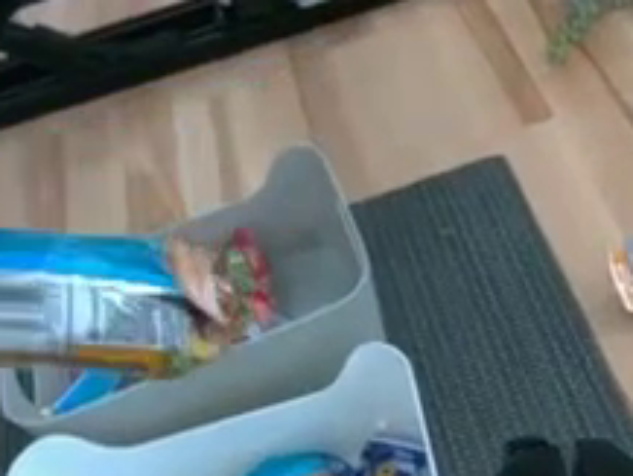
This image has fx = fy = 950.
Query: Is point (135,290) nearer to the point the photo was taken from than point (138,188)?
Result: Yes.
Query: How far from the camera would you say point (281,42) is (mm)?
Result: 816 mm.
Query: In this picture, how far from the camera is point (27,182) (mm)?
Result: 774 mm.
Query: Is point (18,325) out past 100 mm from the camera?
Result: Yes.
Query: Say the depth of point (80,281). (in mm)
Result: 192 mm.
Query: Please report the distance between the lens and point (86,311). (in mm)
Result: 191 mm.
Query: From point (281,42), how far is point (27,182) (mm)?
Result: 226 mm.
